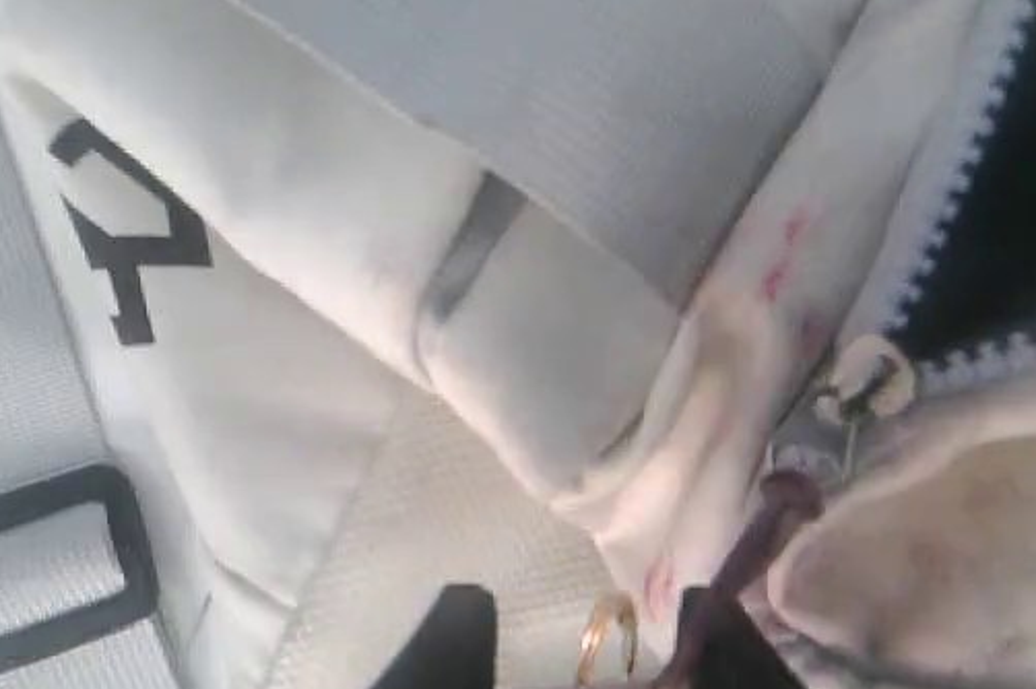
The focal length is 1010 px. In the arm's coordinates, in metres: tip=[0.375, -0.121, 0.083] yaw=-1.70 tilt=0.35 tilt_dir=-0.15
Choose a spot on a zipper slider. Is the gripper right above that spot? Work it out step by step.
Zipper slider: at (869, 384)
Going straight down, the gripper lands at: (588, 649)
Offset right in the image ≈ 0.035 m
Offset up in the image ≈ 0.031 m
Image right, in the arm's axes = (cos(yaw), sin(yaw)) = (cos(-1.70), sin(-1.70)) = (-0.129, -0.992)
Image up, in the arm's axes = (-sin(yaw), cos(yaw)) = (0.992, -0.129)
Move = offset right × image right + offset up × image up = 0.035 × (-0.129, -0.992) + 0.031 × (0.992, -0.129) = (0.026, -0.039) m
Goal = tip + move = (0.375, -0.121) + (0.026, -0.039) = (0.401, -0.160) m
Length of the move = √(0.026² + (-0.039)²) = 0.047 m
Lined up (within 0.02 m)? 0.047 ≥ 0.02, so no
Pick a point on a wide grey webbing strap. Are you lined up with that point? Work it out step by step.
Wide grey webbing strap: at (611, 69)
Going straight down, the gripper lands at: (588, 649)
Offset right in the image ≈ 0.003 m
Offset up in the image ≈ 0.074 m
Image right, in the arm's axes = (cos(yaw), sin(yaw)) = (cos(-1.70), sin(-1.70)) = (-0.129, -0.992)
Image up, in the arm's axes = (-sin(yaw), cos(yaw)) = (0.992, -0.129)
Move = offset right × image right + offset up × image up = 0.003 × (-0.129, -0.992) + 0.074 × (0.992, -0.129) = (0.073, -0.013) m
Goal = tip + move = (0.375, -0.121) + (0.073, -0.013) = (0.448, -0.134) m
Length of the move = √(0.073² + (-0.013)²) = 0.074 m
Lined up (within 0.02 m)? 0.074 ≥ 0.02, so no
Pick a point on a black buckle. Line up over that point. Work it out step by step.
Black buckle: at (93, 485)
Going straight down, the gripper lands at: (588, 649)
Offset right in the image ≈ -0.090 m
Offset up in the image ≈ 0.011 m
Image right, in the arm's axes = (cos(yaw), sin(yaw)) = (cos(-1.70), sin(-1.70)) = (-0.129, -0.992)
Image up, in the arm's axes = (-sin(yaw), cos(yaw)) = (0.992, -0.129)
Move = offset right × image right + offset up × image up = -0.090 × (-0.129, -0.992) + 0.011 × (0.992, -0.129) = (0.023, 0.088) m
Goal = tip + move = (0.375, -0.121) + (0.023, 0.088) = (0.398, -0.033) m
Length of the move = √(0.023² + 0.088²) = 0.091 m
Lined up before the move (within 0.02 m)? 0.091 ≥ 0.02, so no
